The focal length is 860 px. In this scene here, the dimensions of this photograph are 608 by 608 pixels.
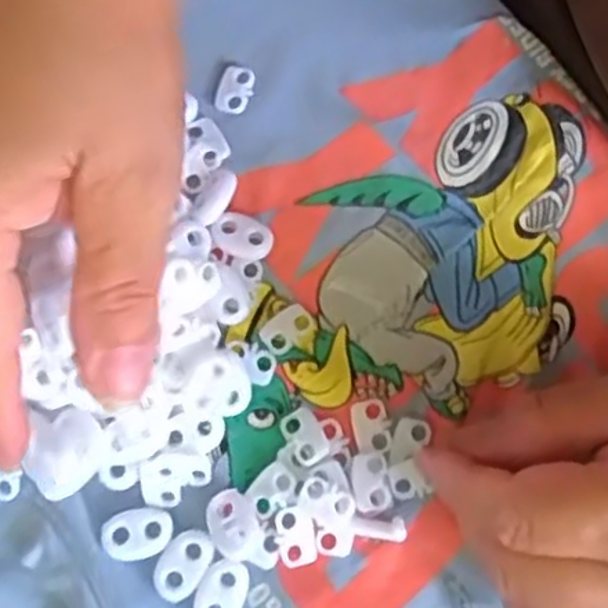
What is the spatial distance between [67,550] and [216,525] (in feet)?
0.15

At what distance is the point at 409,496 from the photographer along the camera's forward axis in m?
0.30

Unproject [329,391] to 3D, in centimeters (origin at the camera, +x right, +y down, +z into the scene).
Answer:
(1.0, 2.9, 30.4)

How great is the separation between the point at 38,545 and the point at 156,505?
0.126 ft

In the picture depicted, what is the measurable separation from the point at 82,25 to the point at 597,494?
180 mm

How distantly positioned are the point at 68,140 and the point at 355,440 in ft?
0.48

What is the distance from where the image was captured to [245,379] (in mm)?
303

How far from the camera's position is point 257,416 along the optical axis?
0.30 meters

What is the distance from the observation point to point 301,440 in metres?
0.30

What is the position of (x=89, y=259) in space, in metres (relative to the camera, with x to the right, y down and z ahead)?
(-0.052, -0.012, 0.217)

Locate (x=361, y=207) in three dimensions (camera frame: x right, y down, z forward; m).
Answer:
(0.021, -0.036, 0.311)

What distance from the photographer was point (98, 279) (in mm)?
218

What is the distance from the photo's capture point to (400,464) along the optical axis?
299 millimetres

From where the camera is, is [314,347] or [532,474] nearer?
[532,474]

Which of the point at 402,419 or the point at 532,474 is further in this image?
the point at 402,419

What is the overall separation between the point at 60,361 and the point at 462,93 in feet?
0.56

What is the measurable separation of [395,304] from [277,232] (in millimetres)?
50

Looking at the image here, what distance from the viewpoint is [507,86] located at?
313 millimetres

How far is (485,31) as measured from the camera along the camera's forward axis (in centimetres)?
31.3

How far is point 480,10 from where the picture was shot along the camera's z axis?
316 millimetres

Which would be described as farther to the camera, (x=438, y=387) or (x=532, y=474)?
(x=438, y=387)
